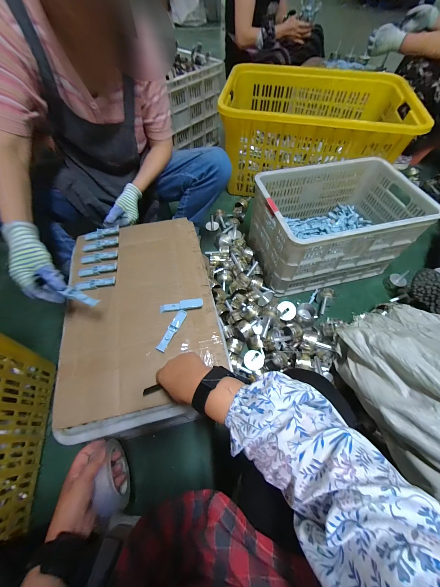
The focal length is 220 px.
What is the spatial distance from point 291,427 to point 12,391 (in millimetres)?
662

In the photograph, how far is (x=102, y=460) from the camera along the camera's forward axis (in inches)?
15.23

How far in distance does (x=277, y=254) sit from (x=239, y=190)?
58.5 centimetres

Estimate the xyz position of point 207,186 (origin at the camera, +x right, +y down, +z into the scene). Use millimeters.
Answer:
(-42, -348, 721)

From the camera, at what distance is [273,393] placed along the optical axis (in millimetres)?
271

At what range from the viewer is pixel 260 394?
0.896 feet

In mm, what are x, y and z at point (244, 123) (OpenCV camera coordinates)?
(99, -694, 903)

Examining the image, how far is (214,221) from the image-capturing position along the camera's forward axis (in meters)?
1.03

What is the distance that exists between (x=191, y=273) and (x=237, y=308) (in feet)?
0.95

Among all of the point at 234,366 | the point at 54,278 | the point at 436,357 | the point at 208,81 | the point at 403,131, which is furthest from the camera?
the point at 208,81

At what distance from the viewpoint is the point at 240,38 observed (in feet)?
3.93

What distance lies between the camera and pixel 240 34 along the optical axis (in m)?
1.19

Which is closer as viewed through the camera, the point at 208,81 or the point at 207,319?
the point at 207,319

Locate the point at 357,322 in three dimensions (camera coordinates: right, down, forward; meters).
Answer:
(0.430, 0.091, 0.695)

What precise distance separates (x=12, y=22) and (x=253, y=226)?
0.78m

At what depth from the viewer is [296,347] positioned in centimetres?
71.6

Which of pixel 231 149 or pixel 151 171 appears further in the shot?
pixel 231 149

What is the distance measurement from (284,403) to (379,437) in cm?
54.5

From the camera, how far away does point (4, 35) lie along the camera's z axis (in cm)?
42.1

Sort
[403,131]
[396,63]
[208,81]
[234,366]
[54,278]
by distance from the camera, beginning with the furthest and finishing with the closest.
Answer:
[396,63] > [208,81] > [403,131] > [234,366] > [54,278]

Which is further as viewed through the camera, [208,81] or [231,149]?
[208,81]

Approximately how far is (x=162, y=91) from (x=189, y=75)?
65.4 centimetres

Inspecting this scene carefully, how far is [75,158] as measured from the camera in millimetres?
682
